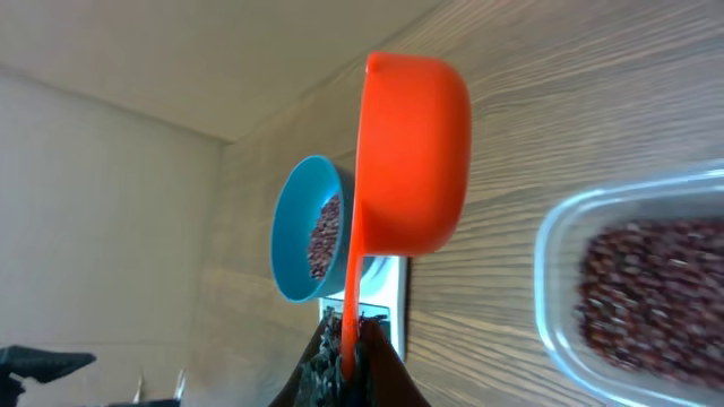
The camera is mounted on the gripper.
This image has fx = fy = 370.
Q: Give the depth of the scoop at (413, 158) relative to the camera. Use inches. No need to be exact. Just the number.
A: 4
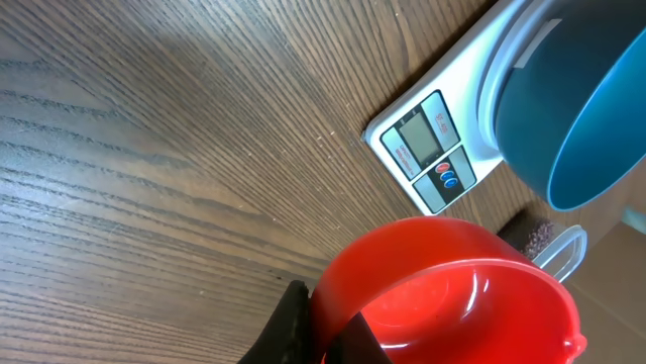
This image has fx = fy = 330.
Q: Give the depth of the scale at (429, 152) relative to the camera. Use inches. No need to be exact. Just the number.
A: 11
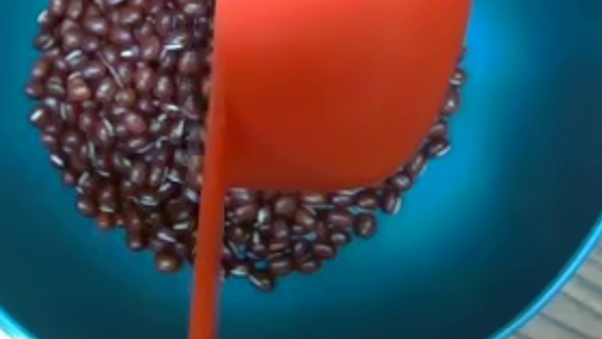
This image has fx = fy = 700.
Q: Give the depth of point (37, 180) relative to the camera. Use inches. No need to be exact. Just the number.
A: 7
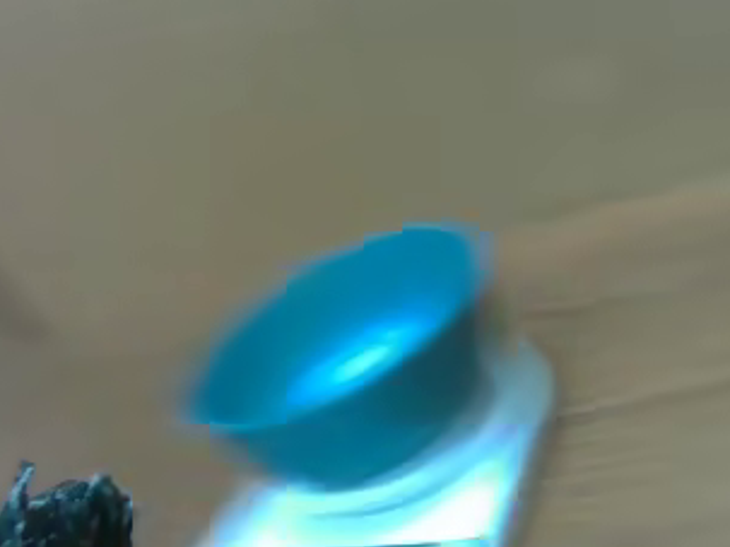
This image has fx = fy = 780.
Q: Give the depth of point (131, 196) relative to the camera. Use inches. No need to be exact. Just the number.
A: 34
